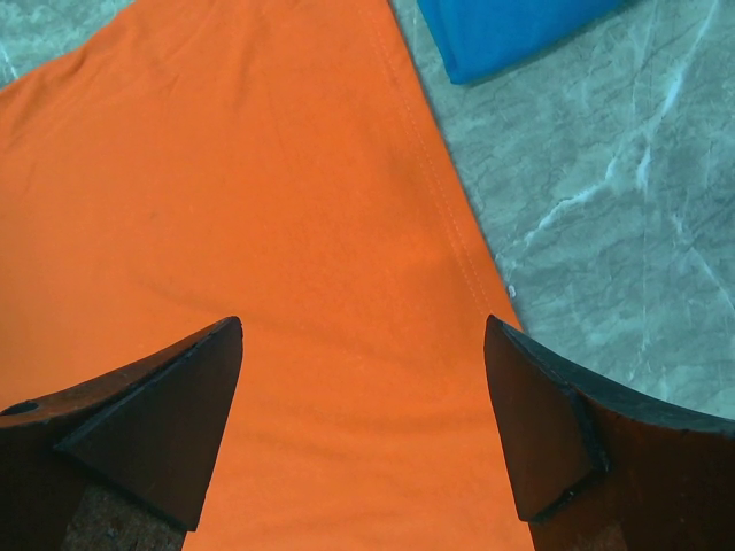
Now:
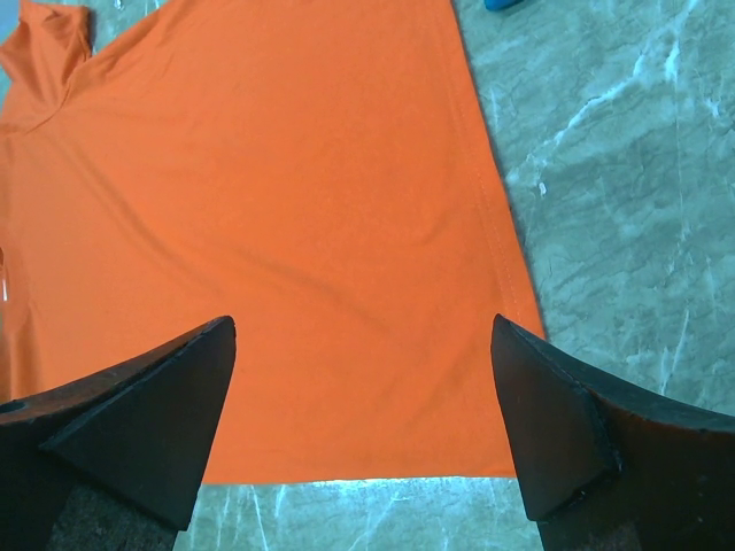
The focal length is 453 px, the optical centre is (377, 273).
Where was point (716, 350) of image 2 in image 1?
hidden
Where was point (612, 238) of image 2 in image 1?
[580, 345]
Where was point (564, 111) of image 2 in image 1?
[535, 210]
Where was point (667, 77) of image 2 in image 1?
[638, 185]
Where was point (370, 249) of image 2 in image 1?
[323, 345]
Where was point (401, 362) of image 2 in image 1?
[368, 460]
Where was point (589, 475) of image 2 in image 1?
on the gripper
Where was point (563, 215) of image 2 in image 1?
[532, 320]
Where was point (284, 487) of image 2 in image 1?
out of view
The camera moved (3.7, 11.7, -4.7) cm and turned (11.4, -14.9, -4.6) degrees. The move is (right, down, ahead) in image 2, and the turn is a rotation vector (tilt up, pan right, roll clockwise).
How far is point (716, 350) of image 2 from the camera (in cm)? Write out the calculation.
In image 1: hidden, so can't triangulate
Depth ≈ 22.4 cm
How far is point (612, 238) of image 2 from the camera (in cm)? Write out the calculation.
In image 1: (580, 345)
Lens distortion: small
With the camera's turn undone = (580, 345) rotated by (-11.4, 14.9, 4.6) degrees = (752, 491)
Parallax in y = 491 − 238 = 253 px
Pixels from centre = 491 − 273 = 218 px
Depth = (focal length × move down − pixels from centre × move ahead) / parallax = (453 × 11.7 − 218 × (-4.7)) / 253 = (5300.1 − (-1024.6)) / 253 = 6324.7 / 253 = 25.0 cm
